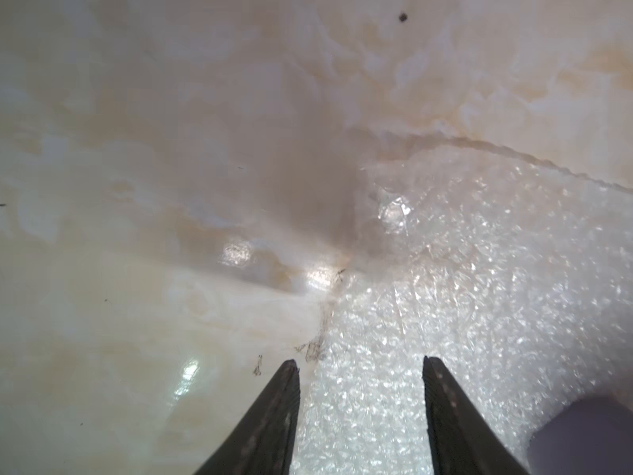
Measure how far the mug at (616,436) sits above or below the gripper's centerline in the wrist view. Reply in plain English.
For the arm to point straight at the mug at (616,436), its up/down shift in the gripper's own frame is 7.4 cm down.
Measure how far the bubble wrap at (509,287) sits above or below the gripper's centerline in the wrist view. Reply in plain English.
For the arm to point straight at the bubble wrap at (509,287), its up/down shift in the gripper's own frame is 0.4 cm up.
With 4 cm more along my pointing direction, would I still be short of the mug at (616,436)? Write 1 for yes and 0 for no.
0
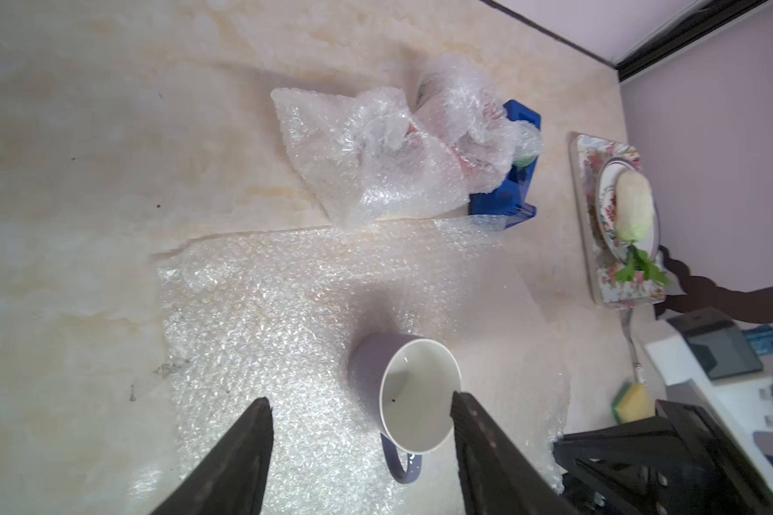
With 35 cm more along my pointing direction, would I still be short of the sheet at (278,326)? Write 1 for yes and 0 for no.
0
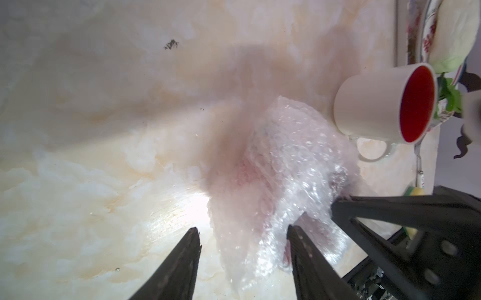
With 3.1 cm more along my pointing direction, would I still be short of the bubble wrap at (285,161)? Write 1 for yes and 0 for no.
1
